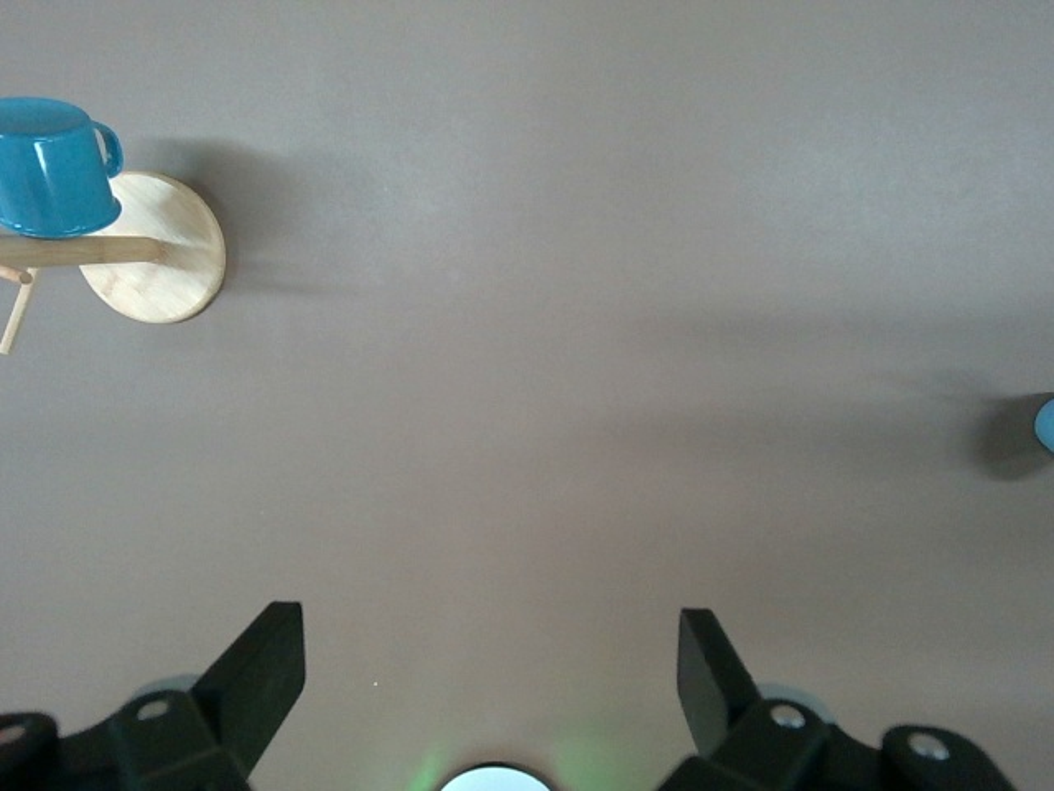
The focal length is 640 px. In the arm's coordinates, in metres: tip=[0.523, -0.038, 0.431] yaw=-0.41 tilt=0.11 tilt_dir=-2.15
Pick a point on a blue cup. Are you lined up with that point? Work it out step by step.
Blue cup: at (60, 157)
Going straight down, the gripper lands at: (529, 376)
Gap right in the image ≈ -0.296 m
Gap up in the image ≈ 0.171 m
Image right, in the arm's axes = (cos(yaw), sin(yaw)) = (cos(-0.41), sin(-0.41)) = (0.917, -0.399)
Image up, in the arm's axes = (-sin(yaw), cos(yaw)) = (0.399, 0.917)
Move = gap right × image right + gap up × image up = -0.296 × (0.917, -0.399) + 0.171 × (0.399, 0.917) = (-0.203, 0.275) m
Goal = tip + move = (0.523, -0.038) + (-0.203, 0.275) = (0.320, 0.237) m
Distance to move = √((-0.203)² + 0.275²) = 0.342 m
Lined up (within 0.02 m)? 0.342 ≥ 0.02, so no
